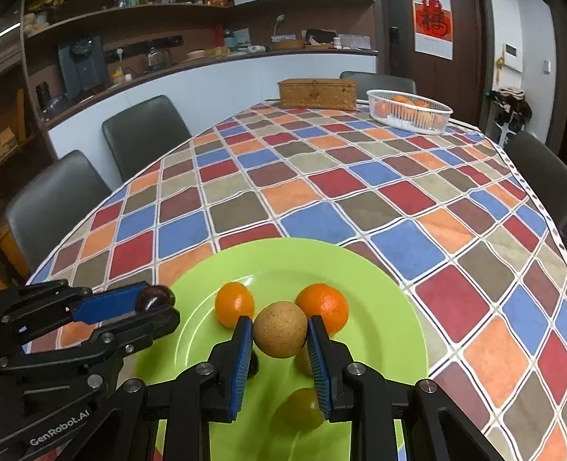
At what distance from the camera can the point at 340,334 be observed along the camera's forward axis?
0.554 ft

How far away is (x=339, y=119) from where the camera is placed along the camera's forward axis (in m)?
0.615

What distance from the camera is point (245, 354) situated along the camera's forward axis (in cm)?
8.9

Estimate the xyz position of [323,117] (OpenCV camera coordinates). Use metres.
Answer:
(0.112, -0.322, 0.637)

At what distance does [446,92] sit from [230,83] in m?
1.741

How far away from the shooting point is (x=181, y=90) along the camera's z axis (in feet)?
3.438

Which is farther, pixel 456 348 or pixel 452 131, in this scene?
pixel 452 131

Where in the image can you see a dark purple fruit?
[155, 297]

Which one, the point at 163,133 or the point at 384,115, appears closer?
the point at 384,115

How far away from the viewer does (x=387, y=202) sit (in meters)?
0.302

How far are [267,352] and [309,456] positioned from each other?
0.080 meters

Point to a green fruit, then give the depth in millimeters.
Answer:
(302,408), 114 millimeters

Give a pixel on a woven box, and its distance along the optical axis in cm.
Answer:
[317, 93], 70.1 cm

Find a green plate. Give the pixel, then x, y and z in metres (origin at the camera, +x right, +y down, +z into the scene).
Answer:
(375, 285), at (0.076, 0.043, 0.187)

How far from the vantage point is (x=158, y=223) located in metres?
0.315

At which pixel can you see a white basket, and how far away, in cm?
(409, 111), 52.0 cm

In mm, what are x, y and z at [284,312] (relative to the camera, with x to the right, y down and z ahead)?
(1, 38, 109)

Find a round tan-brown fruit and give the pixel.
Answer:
(280, 329)

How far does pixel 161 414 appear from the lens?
54mm

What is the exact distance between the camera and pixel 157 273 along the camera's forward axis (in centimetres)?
24.2

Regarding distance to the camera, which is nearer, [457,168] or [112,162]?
[457,168]

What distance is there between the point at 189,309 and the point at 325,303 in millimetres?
114

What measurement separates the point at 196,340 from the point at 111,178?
3.143ft
